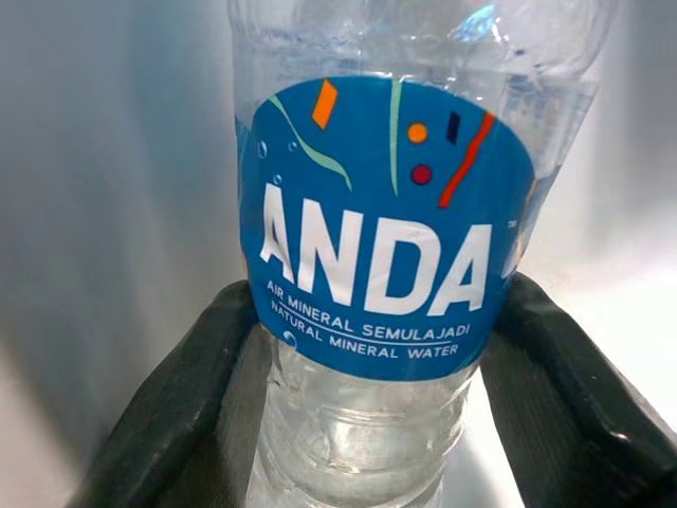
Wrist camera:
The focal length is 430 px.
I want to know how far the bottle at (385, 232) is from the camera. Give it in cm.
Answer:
6.1 cm.
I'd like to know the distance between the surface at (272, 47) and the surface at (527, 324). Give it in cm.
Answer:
6.2 cm.
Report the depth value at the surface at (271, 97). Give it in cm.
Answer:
6.4 cm.
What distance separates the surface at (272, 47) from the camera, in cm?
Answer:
6.7 cm.
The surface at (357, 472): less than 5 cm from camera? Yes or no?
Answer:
No.
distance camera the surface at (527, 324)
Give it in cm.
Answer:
7.4 cm.
